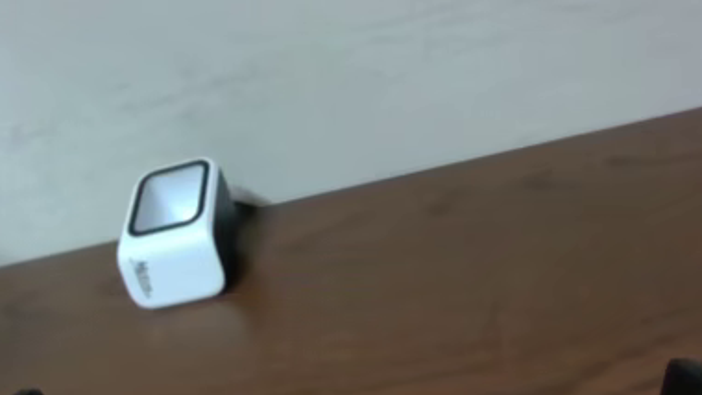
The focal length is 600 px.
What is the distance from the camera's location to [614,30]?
1.821 ft

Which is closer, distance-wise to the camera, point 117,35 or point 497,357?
point 497,357

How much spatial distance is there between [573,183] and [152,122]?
0.41 m

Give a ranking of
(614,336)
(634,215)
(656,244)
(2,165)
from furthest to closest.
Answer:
(2,165), (634,215), (656,244), (614,336)

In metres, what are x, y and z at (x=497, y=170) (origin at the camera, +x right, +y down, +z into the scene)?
(0.142, -0.026, 0.586)

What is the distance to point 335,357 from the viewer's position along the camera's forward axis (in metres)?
0.40

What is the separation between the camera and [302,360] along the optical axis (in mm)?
407

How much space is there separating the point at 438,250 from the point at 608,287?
137mm

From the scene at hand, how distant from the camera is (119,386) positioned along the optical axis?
17.01 inches

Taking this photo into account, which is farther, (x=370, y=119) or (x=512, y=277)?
(x=370, y=119)

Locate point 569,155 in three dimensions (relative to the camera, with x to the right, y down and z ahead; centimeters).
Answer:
(20.6, -3.9, 57.0)

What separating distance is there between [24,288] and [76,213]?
0.314 feet

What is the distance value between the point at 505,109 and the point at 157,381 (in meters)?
0.40

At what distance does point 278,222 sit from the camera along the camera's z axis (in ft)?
1.99

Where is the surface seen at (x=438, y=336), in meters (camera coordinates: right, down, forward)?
(0.058, 0.092, 0.393)

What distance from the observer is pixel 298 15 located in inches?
21.88

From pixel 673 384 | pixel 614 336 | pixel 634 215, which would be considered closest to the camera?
pixel 673 384

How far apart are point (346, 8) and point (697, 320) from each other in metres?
0.38

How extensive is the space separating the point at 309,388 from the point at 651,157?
362mm

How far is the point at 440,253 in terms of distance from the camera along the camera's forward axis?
481 millimetres

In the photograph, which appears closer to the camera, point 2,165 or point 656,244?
point 656,244

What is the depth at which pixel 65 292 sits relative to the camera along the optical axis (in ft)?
1.95

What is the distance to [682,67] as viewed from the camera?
56.8 cm
